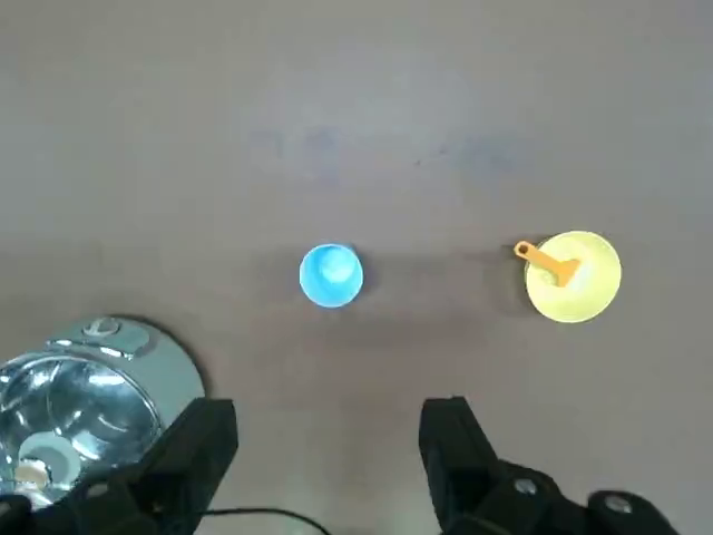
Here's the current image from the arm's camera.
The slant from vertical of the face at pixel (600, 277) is 26°.
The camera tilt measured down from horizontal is 79°.
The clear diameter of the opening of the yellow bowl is 4 inches.
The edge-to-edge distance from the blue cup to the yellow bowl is 8 inches.
